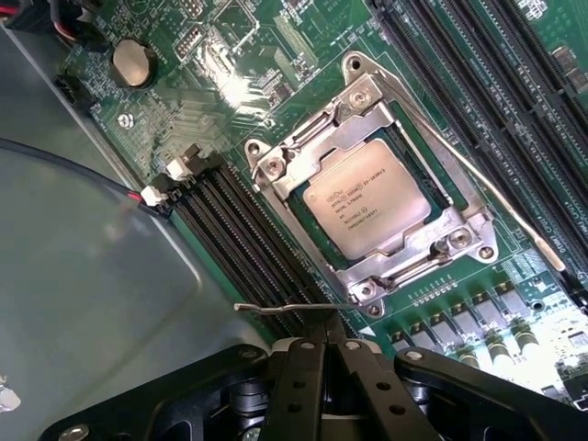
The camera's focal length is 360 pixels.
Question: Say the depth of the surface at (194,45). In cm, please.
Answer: around 16.2 cm

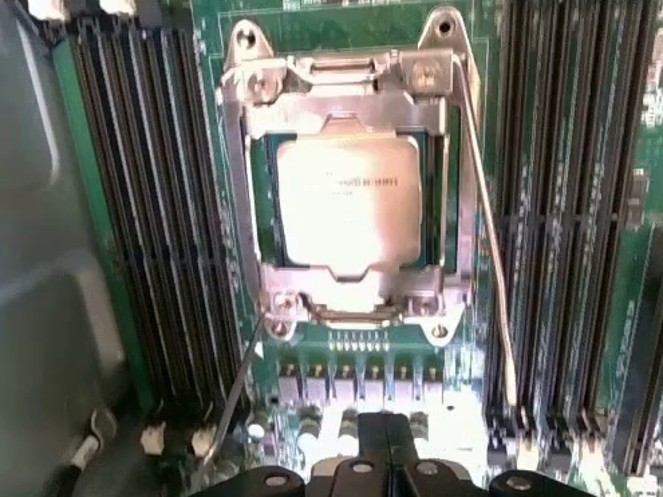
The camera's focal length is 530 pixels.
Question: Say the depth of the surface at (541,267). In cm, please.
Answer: around 16.4 cm

